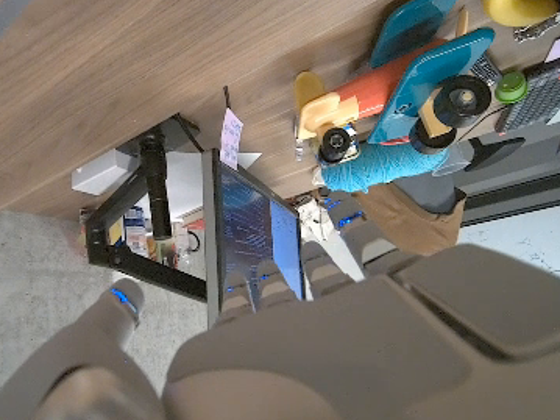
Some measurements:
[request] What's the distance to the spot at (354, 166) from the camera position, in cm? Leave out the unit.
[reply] 89.1
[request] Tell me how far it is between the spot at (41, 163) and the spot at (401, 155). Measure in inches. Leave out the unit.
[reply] 30.5
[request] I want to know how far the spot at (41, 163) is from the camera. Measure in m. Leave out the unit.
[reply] 0.562
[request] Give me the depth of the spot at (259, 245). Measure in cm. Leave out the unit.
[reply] 68.3
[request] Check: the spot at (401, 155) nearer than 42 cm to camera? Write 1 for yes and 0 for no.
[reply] 0
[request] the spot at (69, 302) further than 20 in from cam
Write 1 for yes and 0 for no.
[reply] 1
